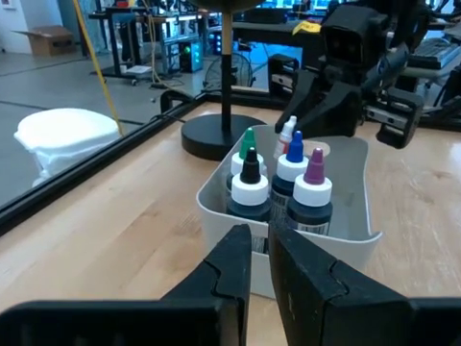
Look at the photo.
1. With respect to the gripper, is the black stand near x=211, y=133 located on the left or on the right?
left
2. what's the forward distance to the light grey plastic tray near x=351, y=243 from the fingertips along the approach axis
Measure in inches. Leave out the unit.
3.2
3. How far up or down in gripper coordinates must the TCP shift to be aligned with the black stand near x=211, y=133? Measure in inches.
down 2.1
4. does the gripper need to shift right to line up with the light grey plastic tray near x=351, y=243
yes
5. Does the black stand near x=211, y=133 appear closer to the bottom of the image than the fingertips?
no
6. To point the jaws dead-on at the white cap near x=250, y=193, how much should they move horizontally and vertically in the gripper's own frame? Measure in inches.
right 0.2 / down 1.3
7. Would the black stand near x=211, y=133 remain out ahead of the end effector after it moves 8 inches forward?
yes
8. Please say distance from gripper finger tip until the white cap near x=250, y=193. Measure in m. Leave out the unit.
0.118
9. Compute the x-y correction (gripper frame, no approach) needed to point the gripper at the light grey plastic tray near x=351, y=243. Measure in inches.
right 2.8 / down 2.2
